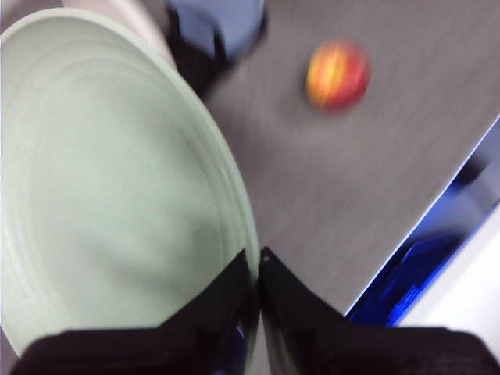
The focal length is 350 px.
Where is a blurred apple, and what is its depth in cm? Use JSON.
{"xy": [337, 76], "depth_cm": 43.6}
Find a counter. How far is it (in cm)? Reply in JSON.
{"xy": [313, 196], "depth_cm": 44.2}
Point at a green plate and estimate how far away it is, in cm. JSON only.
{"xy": [109, 196], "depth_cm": 17.8}
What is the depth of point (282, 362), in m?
0.086
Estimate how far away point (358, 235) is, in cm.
41.9
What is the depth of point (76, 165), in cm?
18.0
